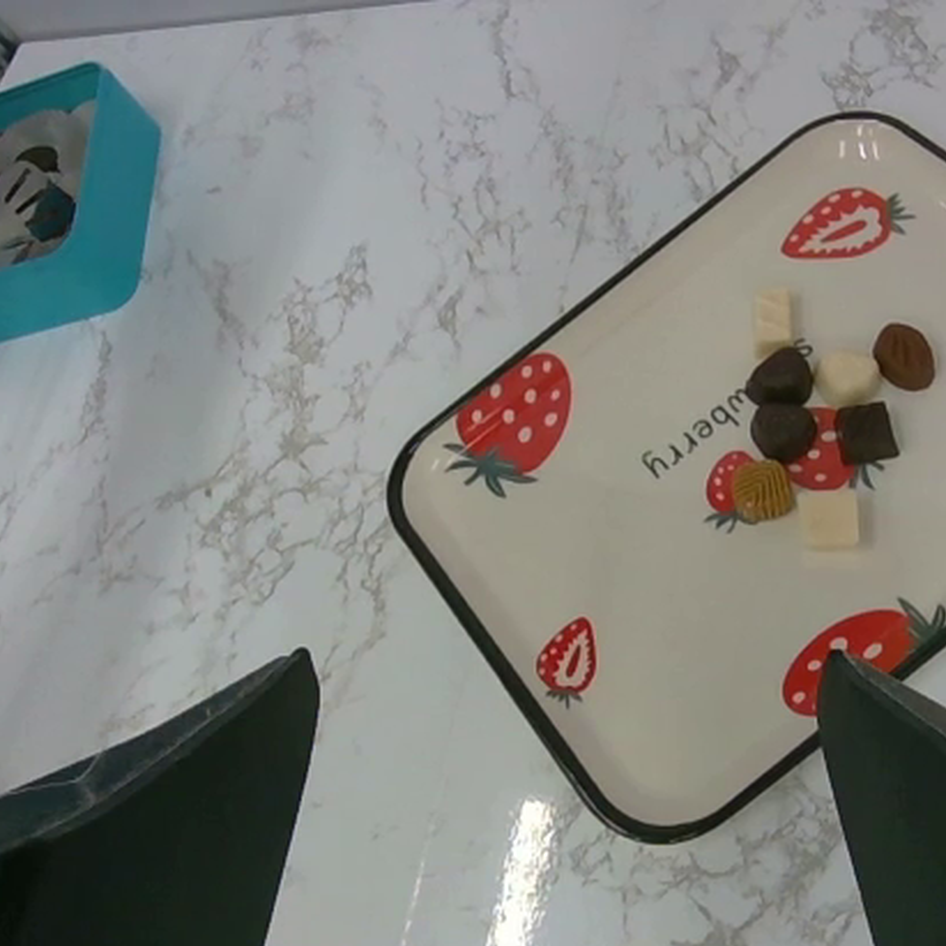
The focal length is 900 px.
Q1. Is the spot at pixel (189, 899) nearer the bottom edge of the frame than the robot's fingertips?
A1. yes

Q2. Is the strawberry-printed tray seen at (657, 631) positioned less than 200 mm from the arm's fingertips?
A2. no

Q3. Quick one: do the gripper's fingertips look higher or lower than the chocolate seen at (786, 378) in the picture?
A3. lower

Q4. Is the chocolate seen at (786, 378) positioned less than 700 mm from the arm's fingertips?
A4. yes

